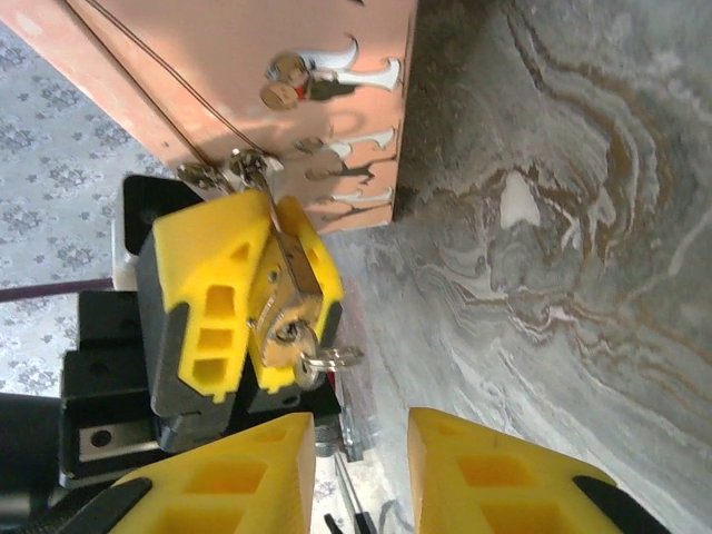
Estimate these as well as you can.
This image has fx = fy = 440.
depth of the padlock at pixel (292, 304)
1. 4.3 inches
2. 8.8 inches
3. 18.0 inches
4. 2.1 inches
1. 4.3 inches
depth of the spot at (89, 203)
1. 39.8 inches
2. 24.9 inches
2. 24.9 inches
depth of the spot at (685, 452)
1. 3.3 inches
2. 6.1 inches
1. 3.3 inches
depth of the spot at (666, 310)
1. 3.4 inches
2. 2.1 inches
1. 3.4 inches
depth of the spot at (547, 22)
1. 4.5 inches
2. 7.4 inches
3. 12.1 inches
1. 4.5 inches
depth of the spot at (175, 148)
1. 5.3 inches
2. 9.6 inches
1. 5.3 inches
